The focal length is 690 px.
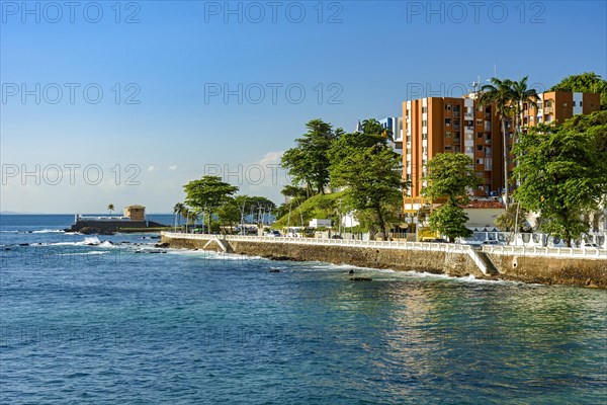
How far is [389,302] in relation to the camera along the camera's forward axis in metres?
59.6

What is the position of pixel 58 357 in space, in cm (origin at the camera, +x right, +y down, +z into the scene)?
(-1473, 933, 4122)

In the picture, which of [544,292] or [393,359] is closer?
[393,359]

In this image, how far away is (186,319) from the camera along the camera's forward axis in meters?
53.7

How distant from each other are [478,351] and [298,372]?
425 inches

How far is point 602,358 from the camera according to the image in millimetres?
37688

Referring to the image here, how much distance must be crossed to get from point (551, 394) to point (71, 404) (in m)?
22.4

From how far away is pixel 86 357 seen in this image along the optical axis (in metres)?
41.1

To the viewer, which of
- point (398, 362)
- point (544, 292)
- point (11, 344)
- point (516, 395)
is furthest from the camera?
point (544, 292)

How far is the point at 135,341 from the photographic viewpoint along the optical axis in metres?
45.3

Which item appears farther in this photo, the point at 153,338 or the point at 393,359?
the point at 153,338

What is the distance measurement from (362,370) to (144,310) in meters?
28.6

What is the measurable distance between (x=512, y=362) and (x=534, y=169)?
4074cm

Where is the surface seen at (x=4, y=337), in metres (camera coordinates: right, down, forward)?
(-20.77, 9.38, 47.69)

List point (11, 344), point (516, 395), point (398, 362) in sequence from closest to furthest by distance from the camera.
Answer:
1. point (516, 395)
2. point (398, 362)
3. point (11, 344)

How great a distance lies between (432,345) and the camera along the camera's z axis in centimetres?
4184

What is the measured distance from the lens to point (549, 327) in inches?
1822

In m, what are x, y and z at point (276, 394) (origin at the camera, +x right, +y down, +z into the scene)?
(-1.28, 9.18, 32.88)

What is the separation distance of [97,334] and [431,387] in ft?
84.1

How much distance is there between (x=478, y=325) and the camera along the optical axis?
156 feet

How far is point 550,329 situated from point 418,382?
15.9 m

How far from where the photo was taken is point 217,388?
3403 centimetres
